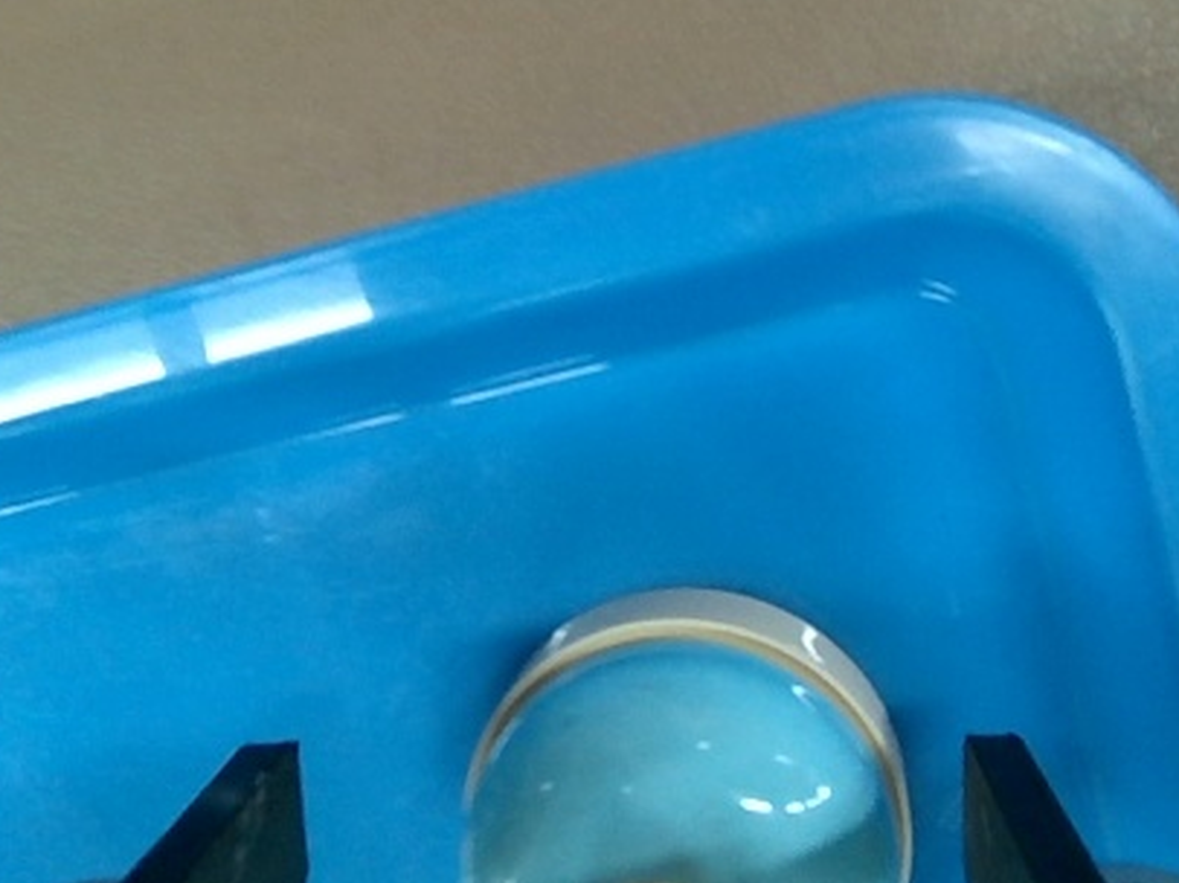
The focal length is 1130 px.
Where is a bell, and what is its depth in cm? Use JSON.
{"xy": [686, 814], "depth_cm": 13.6}
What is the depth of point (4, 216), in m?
0.18
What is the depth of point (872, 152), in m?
0.13
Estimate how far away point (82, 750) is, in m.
0.18
